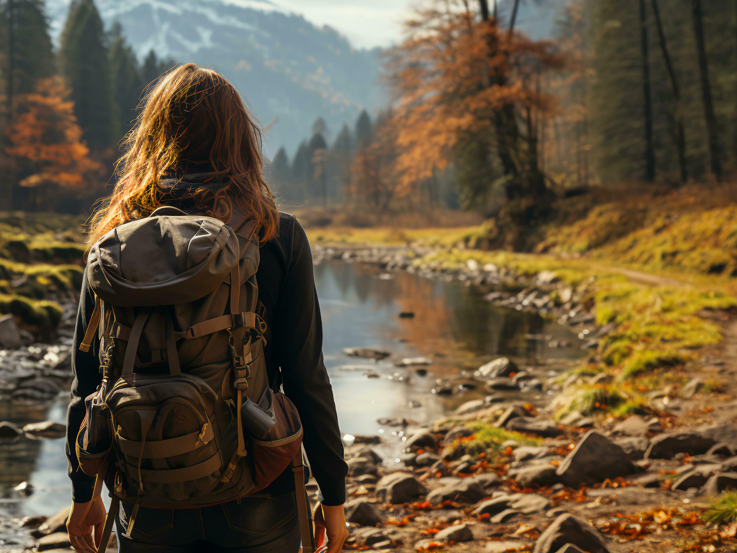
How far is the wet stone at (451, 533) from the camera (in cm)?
414.1
